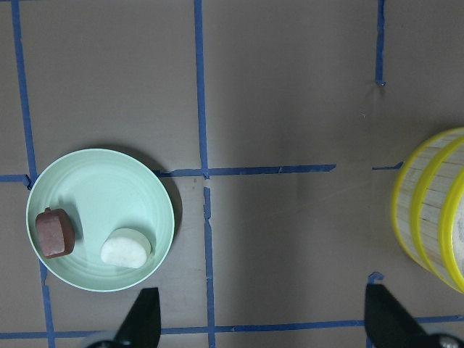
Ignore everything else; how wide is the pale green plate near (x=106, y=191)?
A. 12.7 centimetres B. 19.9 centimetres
B. 19.9 centimetres
